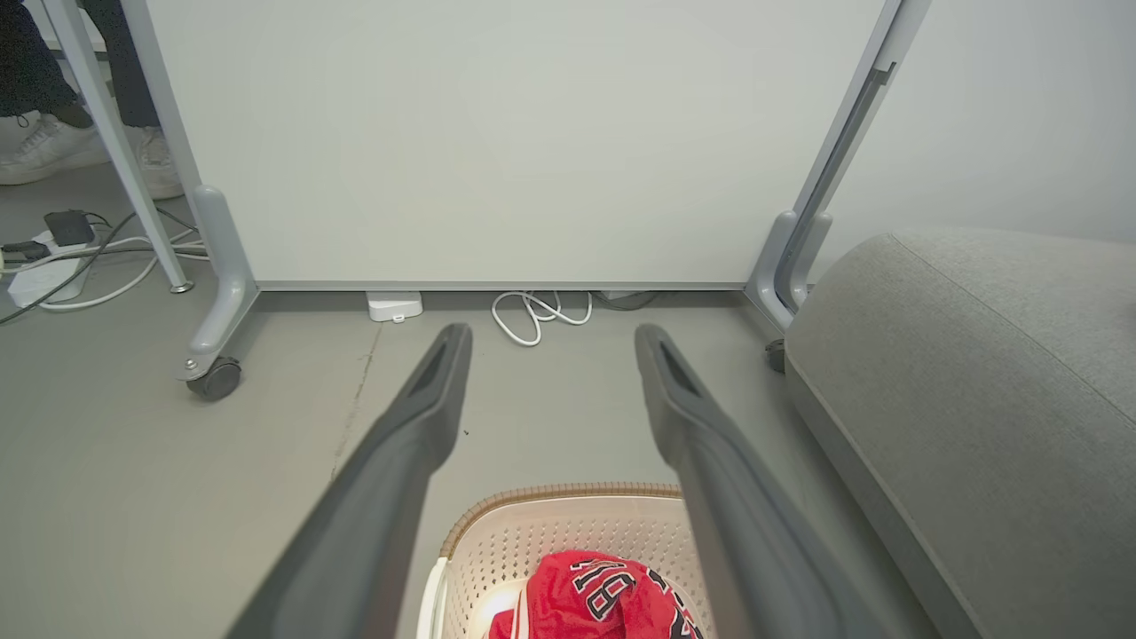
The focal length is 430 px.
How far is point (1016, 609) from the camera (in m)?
0.333
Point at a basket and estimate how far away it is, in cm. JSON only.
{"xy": [621, 520], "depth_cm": 42.5}
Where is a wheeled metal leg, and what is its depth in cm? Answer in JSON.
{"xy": [210, 371], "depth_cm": 58.4}
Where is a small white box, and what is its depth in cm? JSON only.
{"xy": [392, 307], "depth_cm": 77.7}
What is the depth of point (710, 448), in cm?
6.6
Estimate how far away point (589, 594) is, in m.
0.391
